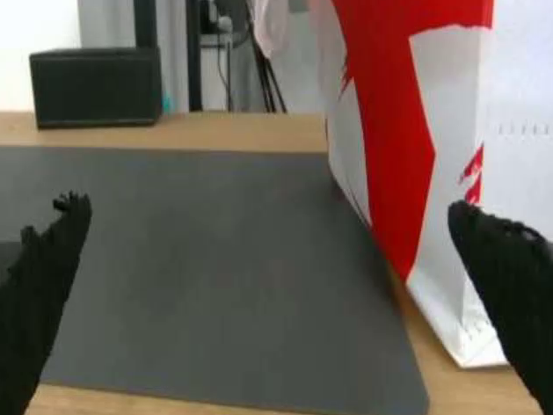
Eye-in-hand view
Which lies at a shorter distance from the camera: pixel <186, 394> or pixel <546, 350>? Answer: Pixel <546, 350>
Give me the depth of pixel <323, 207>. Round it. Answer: 42 cm
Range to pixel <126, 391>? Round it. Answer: 22 cm
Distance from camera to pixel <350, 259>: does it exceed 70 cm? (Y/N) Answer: N
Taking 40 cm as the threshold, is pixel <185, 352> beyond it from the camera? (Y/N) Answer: N
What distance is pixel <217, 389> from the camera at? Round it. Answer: 22 cm
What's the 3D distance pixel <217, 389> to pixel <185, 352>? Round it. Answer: 3 cm
